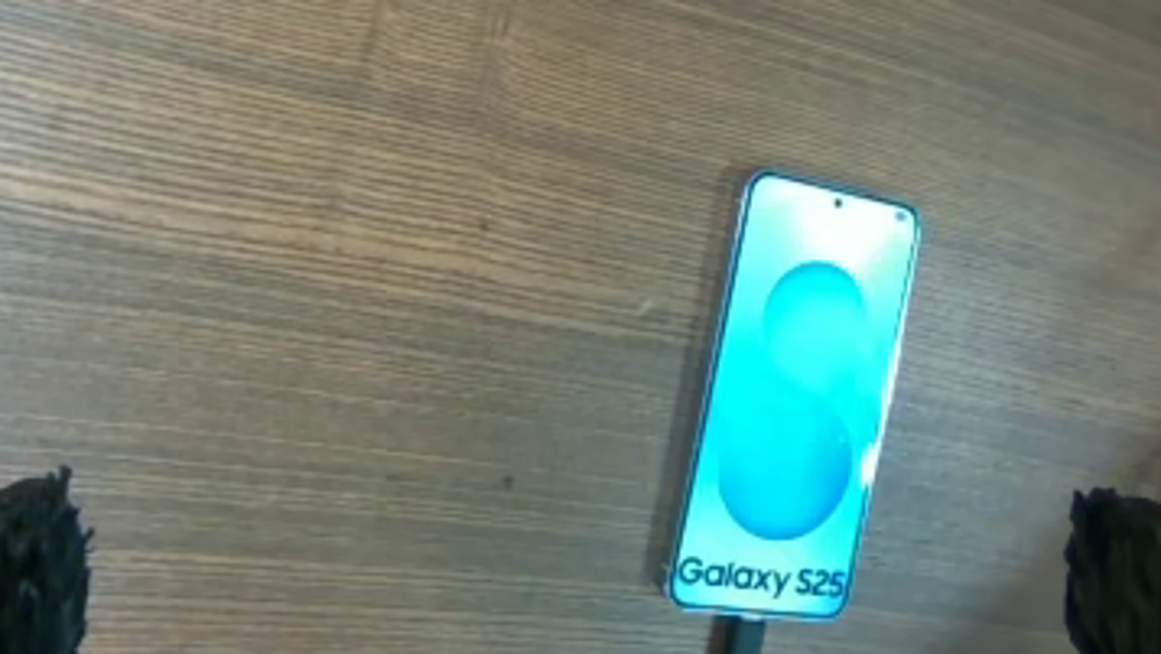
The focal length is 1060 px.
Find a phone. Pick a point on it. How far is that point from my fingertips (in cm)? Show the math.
Where the fingertips would meet: pixel (587, 546), depth: about 9.5 cm
Phone: pixel (830, 239), depth: about 36.0 cm
Forward = object depth - fingertip depth = 36.0 - 9.5 = 26.5 cm
Right of the fingertips: about 8.0 cm
Down from the fingertips: about -1.1 cm
Total distance = sqrt(forward^2 + right^2 + down^2) = sqrt(26.5^2 + 8.0^2 + (-1.1)^2) = 27.7 cm
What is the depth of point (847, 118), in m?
0.373
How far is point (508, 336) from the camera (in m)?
0.329
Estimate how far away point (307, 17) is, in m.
0.307
